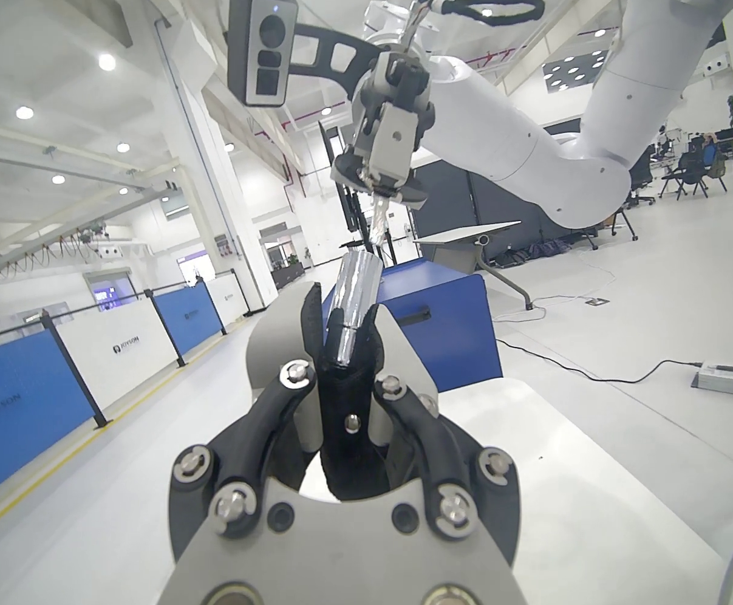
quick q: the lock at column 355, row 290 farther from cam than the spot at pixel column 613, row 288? no
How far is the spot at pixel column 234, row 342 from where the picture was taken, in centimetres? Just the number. 445.6
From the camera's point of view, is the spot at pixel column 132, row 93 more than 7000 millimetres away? no
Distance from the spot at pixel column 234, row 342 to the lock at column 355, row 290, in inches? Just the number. 191.1
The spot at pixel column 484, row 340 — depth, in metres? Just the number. 0.686
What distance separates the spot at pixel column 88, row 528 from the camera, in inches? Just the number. 48.8
